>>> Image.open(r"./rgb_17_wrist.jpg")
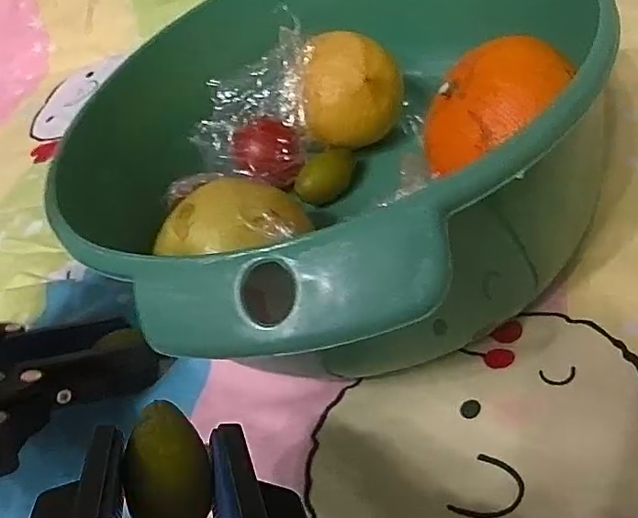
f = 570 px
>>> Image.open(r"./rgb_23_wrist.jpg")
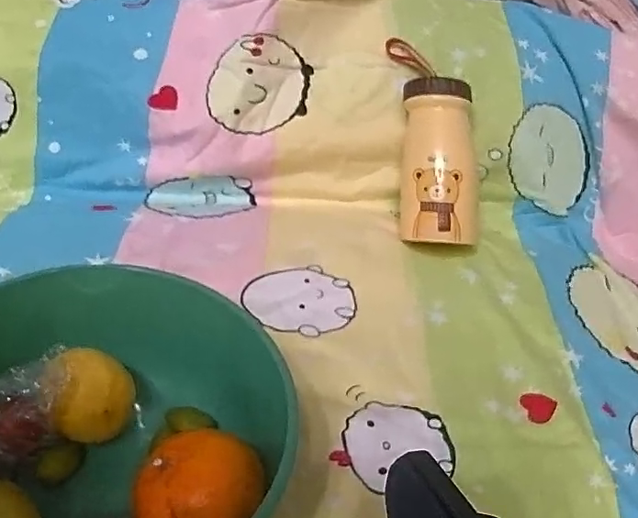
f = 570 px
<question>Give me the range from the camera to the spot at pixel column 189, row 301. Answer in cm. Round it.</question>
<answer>Around 30 centimeters.</answer>
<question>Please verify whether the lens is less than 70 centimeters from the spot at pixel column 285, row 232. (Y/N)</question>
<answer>Y.</answer>
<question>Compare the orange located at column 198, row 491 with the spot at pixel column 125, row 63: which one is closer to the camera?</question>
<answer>The orange located at column 198, row 491, by the look of it.</answer>
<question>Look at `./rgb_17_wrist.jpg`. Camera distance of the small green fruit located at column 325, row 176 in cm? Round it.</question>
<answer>That's 23 centimeters.</answer>
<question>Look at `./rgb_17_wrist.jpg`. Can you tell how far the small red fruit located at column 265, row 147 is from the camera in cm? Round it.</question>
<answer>Looks like 24 centimeters.</answer>
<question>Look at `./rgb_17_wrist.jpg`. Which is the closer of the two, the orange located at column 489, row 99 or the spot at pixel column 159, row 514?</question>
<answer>The spot at pixel column 159, row 514, by the look of it.</answer>
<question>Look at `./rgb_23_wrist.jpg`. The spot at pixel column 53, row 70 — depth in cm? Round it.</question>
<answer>The spot at pixel column 53, row 70 sits about 48 centimeters away.</answer>
